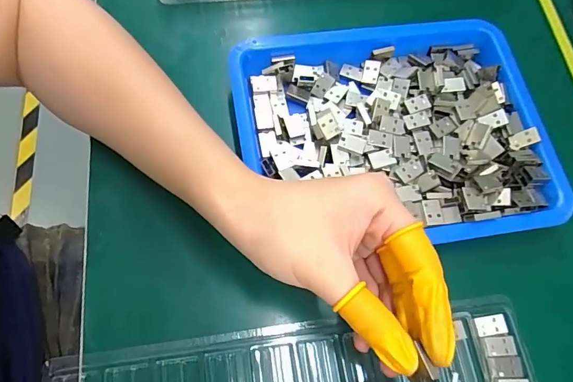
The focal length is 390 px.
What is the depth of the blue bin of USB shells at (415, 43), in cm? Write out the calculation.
Endpoints: (236, 132), (548, 132)
Actual size ≈ 22.8 cm
Size in the image = 548 - 236 = 312 px
Depth = focal length × actual size / size in the image = 390 × 22.8 / 312 = 28.5 cm
